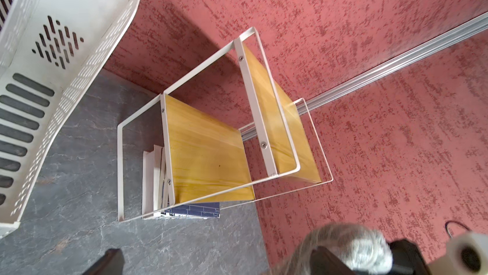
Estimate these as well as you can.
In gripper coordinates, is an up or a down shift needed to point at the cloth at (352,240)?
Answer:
down
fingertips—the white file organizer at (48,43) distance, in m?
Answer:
approx. 0.401 meters
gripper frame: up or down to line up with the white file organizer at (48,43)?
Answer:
up
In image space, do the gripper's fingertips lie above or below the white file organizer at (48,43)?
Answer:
below
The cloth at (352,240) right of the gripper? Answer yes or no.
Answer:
yes
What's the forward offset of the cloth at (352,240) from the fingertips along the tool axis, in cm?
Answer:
approx. 7.0 centimeters
